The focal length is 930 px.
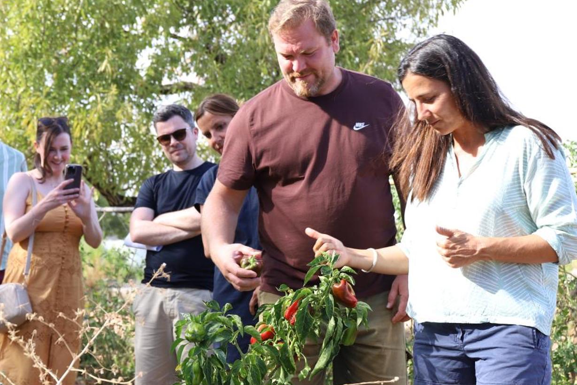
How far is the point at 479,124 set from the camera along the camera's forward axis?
278cm

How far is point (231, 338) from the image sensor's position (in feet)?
8.23

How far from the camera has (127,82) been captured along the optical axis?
16.0 meters

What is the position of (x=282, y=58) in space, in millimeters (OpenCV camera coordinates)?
(-22, -464, 3270)

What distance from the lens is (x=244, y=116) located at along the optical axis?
3371mm

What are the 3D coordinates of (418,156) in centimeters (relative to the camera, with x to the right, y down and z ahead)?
(41, -11, 297)

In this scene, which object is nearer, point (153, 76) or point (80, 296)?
point (80, 296)

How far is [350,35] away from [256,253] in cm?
1468

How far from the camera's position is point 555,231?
8.52 feet

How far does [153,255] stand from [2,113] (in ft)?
39.9

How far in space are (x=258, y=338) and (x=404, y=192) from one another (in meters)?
0.88

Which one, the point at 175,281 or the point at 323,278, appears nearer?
the point at 323,278

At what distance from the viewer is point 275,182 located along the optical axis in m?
3.33

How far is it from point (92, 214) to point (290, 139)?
73.3 inches

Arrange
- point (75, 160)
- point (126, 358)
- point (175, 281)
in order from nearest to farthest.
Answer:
point (175, 281) < point (126, 358) < point (75, 160)

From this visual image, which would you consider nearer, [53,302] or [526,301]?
[526,301]

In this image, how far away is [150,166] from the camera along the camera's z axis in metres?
16.3

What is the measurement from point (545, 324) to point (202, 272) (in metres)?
2.19

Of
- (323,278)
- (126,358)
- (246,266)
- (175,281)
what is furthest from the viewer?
(126,358)

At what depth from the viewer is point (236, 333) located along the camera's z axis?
100 inches

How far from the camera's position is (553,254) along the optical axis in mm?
2609

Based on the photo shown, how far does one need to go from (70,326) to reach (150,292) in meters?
0.55

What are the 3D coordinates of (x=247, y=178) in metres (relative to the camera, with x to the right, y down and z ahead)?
(-0.15, -0.05, 3.35)
